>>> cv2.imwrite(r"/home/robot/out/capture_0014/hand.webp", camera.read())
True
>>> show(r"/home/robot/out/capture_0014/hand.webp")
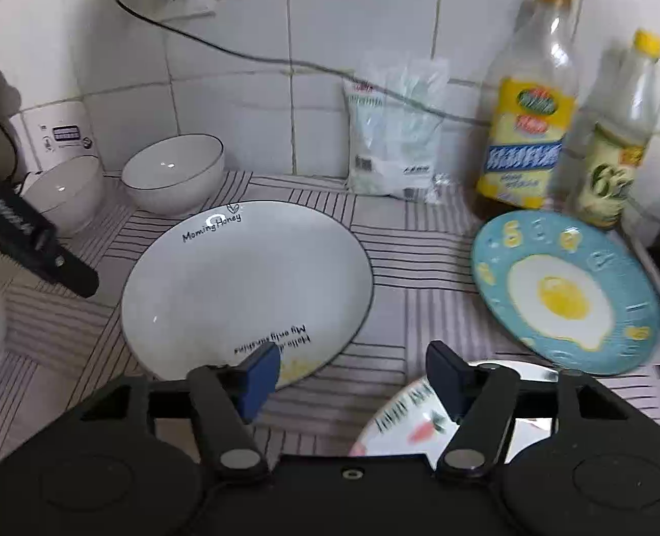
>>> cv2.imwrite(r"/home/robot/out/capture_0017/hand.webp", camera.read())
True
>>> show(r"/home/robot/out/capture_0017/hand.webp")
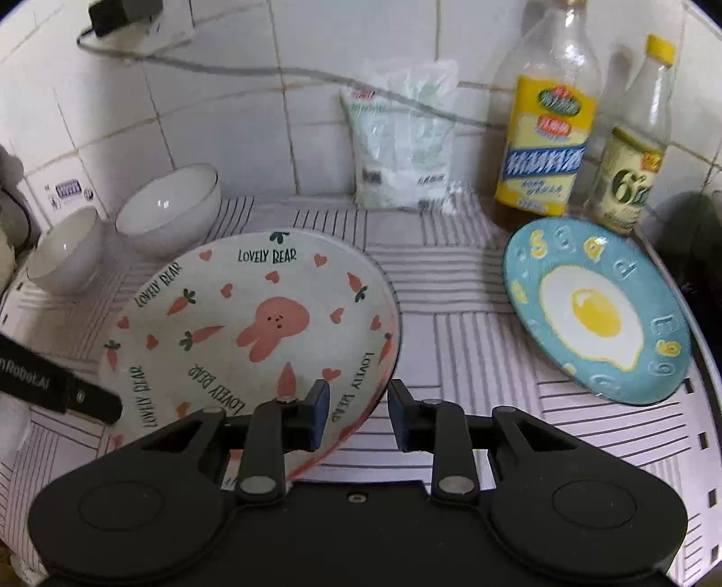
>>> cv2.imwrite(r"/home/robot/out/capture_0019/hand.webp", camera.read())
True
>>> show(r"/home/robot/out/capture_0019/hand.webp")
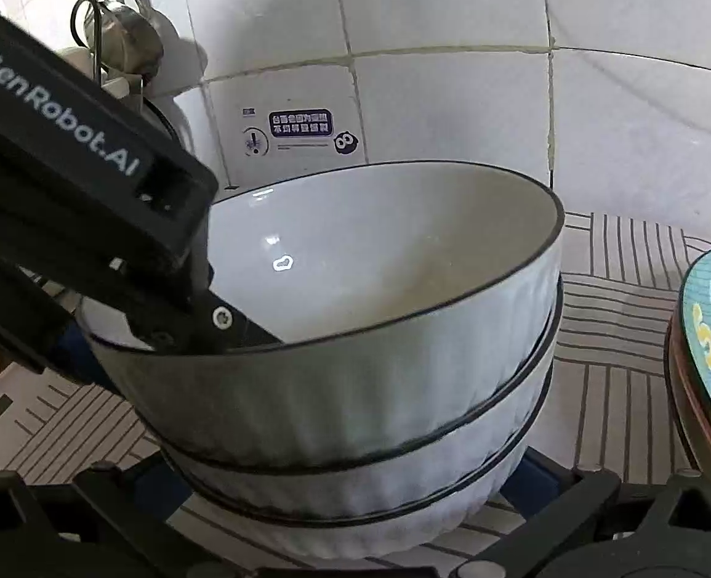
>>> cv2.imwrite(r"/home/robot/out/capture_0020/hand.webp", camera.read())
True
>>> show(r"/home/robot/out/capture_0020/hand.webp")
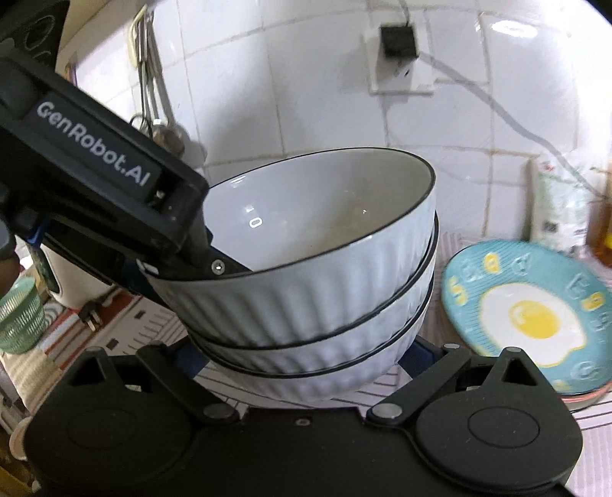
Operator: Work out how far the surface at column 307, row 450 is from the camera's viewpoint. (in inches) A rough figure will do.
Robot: approx. 2 inches
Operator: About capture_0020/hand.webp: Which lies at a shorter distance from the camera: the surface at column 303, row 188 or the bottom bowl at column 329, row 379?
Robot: the bottom bowl at column 329, row 379
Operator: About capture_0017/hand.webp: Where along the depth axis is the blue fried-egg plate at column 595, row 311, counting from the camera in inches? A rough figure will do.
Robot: approx. 9 inches
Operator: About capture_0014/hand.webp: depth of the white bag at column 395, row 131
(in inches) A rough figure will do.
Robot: approx. 14 inches
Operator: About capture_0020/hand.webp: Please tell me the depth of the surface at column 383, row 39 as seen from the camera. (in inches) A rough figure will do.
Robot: approx. 9 inches
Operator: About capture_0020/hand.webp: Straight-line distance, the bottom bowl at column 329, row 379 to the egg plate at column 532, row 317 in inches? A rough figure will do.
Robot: approx. 9 inches
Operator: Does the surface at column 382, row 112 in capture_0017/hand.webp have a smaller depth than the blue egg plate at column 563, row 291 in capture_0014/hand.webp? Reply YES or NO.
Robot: YES
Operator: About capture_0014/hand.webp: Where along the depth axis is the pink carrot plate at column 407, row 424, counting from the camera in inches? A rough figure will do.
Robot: approx. 9 inches
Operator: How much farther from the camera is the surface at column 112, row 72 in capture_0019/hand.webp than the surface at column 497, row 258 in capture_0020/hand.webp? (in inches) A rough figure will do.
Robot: 4 inches
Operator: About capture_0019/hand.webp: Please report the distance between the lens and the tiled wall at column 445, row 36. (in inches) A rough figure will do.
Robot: approx. 12 inches
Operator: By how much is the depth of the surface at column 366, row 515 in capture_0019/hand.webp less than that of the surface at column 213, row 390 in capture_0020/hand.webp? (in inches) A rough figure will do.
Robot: 6 inches
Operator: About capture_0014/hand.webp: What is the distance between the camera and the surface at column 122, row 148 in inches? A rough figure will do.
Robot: approx. 18 inches
